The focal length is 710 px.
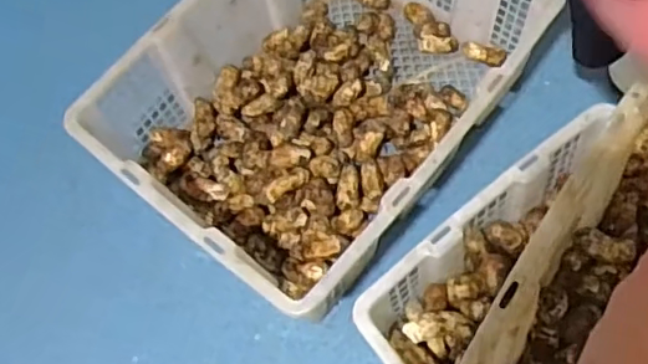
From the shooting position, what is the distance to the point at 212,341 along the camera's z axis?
0.873 m

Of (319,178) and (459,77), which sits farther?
(459,77)

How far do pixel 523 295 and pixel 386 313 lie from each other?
0.891 feet

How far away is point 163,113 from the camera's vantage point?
92.1 cm

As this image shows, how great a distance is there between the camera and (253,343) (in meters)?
0.856

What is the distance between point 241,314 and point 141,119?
27.0 cm

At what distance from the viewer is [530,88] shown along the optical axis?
37.27 inches

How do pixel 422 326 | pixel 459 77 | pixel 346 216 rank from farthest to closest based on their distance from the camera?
pixel 459 77 > pixel 346 216 > pixel 422 326

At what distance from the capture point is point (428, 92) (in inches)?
36.07

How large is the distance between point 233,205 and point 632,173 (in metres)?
0.458

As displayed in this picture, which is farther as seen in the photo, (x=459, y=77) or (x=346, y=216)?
(x=459, y=77)

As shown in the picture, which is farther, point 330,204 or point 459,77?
point 459,77

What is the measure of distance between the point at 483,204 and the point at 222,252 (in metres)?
0.264

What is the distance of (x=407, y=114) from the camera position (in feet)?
2.980

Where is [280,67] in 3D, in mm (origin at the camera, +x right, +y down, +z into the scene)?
(-57, -154, 944)

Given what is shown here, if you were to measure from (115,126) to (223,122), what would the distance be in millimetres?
136

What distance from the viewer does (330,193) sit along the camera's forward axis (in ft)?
2.826

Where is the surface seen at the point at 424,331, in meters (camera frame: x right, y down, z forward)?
(0.103, 0.150, 0.722)

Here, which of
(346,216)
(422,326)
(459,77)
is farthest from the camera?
(459,77)

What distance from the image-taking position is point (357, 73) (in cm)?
92.7

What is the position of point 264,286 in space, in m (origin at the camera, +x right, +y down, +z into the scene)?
(-0.056, 0.099, 0.691)

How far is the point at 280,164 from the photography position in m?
0.857

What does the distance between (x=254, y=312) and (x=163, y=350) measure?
122 mm
